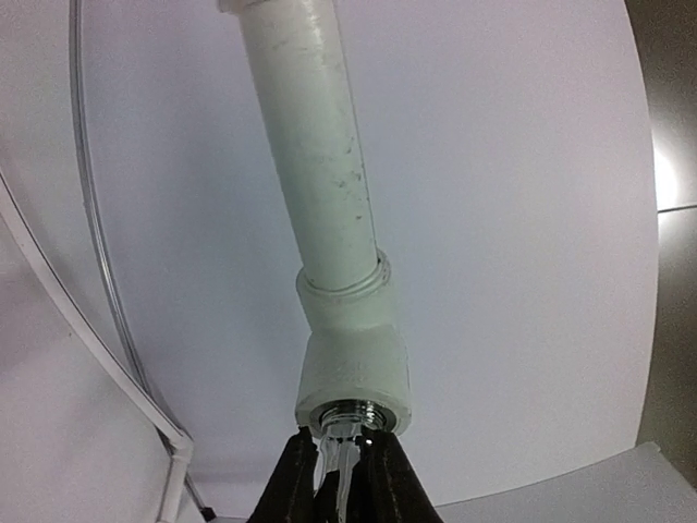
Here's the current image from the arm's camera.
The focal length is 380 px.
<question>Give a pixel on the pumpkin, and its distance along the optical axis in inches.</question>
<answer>The camera can't see the pumpkin from here.</answer>
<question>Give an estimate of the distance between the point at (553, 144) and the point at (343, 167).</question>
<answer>19.9 in</answer>
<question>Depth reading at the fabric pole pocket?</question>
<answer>I don't see a fabric pole pocket.</answer>
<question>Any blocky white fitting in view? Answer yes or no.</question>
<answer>Yes</answer>
